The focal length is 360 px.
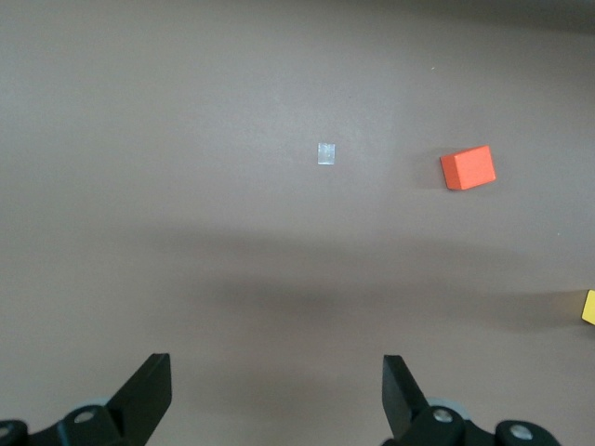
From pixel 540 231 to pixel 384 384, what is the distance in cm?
52.8

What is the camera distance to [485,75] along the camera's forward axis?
1.689ft

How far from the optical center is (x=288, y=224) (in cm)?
53.8

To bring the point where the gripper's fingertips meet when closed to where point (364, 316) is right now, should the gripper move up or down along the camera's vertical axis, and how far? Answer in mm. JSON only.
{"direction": "down", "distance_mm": 77}

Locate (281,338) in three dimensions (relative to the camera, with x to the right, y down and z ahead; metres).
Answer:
(-0.030, 0.175, 0.564)

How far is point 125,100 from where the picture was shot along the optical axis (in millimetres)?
507

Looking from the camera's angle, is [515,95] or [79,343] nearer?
[515,95]

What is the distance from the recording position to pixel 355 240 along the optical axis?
54.4 centimetres

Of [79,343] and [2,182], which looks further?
[79,343]

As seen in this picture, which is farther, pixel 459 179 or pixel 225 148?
pixel 225 148

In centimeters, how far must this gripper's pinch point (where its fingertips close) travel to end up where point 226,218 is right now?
39.1

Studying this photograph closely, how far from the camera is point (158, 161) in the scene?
52.0 cm

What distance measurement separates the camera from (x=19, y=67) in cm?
49.7

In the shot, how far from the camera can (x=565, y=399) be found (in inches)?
23.28

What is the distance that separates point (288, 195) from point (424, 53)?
28.0cm

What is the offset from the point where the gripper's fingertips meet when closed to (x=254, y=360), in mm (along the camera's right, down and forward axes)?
(-63, 150, 404)

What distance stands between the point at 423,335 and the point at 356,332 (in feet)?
0.352

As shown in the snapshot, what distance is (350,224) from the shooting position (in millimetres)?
541

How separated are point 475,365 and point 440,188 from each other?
11.62 inches

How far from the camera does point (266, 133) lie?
51.9cm

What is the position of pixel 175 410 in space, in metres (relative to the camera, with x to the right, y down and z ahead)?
(-0.201, 0.295, 0.575)

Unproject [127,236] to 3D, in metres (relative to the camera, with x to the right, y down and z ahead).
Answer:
(-0.257, 0.014, 0.535)

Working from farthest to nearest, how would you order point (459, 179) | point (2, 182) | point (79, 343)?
1. point (79, 343)
2. point (2, 182)
3. point (459, 179)

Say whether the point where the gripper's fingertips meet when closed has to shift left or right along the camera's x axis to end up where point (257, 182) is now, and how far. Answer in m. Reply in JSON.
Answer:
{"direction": "left", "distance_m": 0.053}

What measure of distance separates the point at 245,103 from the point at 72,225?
1.030ft

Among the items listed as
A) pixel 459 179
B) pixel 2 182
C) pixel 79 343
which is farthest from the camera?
pixel 79 343

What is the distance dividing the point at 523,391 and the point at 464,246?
0.270 metres
